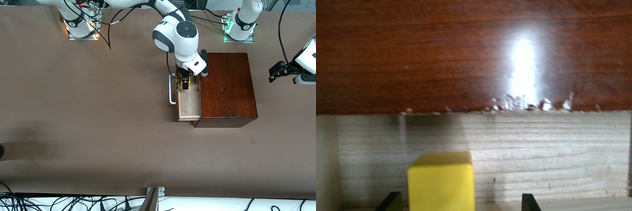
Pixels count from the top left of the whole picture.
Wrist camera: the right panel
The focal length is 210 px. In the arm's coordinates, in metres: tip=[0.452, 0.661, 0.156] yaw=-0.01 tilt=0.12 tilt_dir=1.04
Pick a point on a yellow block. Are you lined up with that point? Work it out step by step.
Yellow block: pixel (442, 189)
Spot straight below the gripper: (463, 198)
Error right in the image ≈ -0.015 m
Error up in the image ≈ 0.012 m
Image right, in the arm's axes = (cos(yaw), sin(yaw)) = (cos(-0.01), sin(-0.01)) = (1.000, -0.010)
Image up, in the arm's axes = (-sin(yaw), cos(yaw)) = (0.010, 1.000)
Move = error right × image right + error up × image up = -0.015 × (1.000, -0.010) + 0.012 × (0.010, 1.000) = (-0.015, 0.012) m
Target = tip + move = (0.452, 0.661) + (-0.015, 0.012) = (0.437, 0.673) m
Length of the move = √((-0.015)² + 0.012²) = 0.019 m
Lined up (within 0.02 m)? 0.019 < 0.02, so yes
